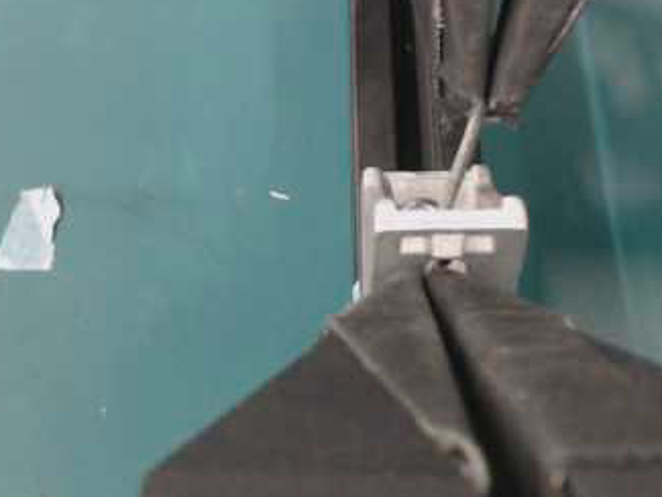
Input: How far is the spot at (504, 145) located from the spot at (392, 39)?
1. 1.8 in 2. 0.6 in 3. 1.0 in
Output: 1
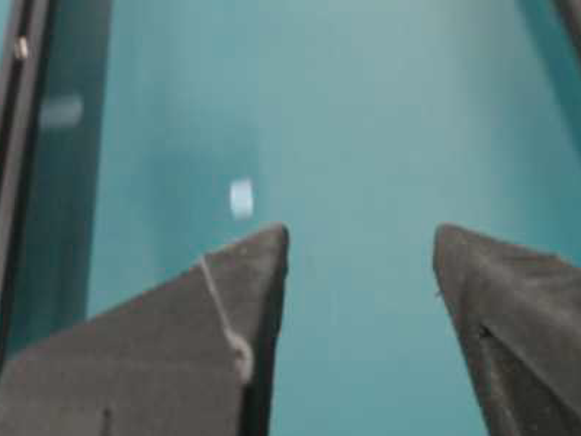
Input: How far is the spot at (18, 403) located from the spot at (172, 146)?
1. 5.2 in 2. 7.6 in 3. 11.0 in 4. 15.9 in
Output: 4
